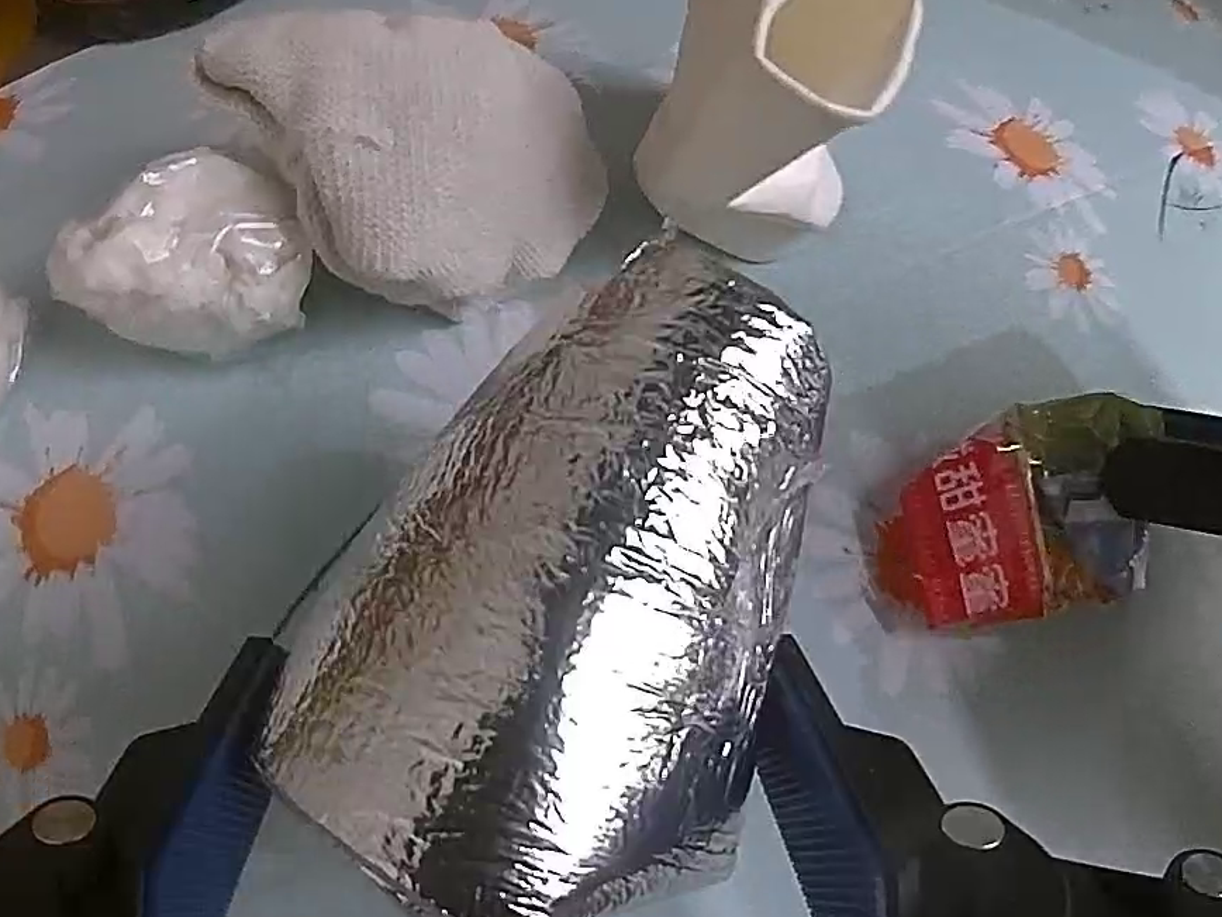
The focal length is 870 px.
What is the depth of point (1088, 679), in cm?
17.3
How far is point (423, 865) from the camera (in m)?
0.075
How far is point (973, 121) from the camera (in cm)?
25.0
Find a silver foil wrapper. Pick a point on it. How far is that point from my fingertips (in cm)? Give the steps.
Where the fingertips would meet: at (523, 665), depth: about 13.1 cm
Silver foil wrapper: at (517, 700), depth: about 8.1 cm
Ahead = object depth - fingertip depth = 8.1 - 13.1 = -5.0 cm
Right of the fingertips: about 0.0 cm
Down from the fingertips: about -1.0 cm
Distance = sqrt(ahead^2 + right^2 + down^2) = sqrt((-5.0)^2 + 0.0^2 + (-1.0)^2) = 5.1 cm
